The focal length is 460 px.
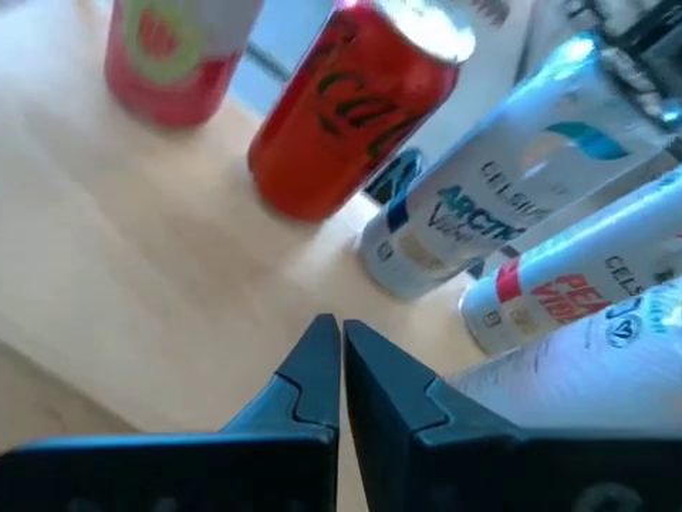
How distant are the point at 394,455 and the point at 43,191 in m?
0.211

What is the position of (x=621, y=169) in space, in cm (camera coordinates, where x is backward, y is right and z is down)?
(-18.7, 10.9, -3.3)

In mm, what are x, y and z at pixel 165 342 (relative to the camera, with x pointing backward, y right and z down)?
(-203, -80, 39)

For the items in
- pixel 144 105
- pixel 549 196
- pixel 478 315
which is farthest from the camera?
pixel 478 315

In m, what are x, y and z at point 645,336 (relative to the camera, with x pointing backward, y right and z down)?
(-0.142, 0.090, 0.024)

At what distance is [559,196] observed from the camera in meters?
0.201

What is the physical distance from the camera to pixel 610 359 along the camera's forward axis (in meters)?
0.149

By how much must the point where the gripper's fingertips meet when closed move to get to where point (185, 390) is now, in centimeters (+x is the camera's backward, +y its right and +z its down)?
(-8.9, -7.1, 4.0)

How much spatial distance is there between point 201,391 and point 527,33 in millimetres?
3997

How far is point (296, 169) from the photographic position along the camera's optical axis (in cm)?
23.4

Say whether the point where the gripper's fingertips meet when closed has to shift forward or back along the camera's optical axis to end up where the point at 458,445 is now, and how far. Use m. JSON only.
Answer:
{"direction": "back", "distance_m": 0.061}

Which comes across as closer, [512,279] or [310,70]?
[310,70]

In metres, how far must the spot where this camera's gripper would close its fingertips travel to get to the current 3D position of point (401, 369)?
0.033

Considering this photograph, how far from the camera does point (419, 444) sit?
58mm

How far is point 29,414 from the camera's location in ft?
0.652

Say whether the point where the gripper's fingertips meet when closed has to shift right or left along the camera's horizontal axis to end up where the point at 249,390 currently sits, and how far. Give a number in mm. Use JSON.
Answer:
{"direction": "left", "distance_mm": 46}

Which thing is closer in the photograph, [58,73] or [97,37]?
[58,73]

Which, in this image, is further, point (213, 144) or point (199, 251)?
point (213, 144)

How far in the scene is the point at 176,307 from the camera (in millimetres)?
213

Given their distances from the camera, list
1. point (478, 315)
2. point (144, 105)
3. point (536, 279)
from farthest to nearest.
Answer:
point (478, 315) > point (536, 279) > point (144, 105)

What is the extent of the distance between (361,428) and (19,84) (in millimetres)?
250

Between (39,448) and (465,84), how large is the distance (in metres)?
2.834

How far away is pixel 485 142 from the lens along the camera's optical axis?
20.7 centimetres

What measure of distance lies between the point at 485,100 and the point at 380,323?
8.664ft

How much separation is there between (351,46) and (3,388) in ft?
0.708

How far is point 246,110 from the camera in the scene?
298mm

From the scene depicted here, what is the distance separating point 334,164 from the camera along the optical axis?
8.83 inches
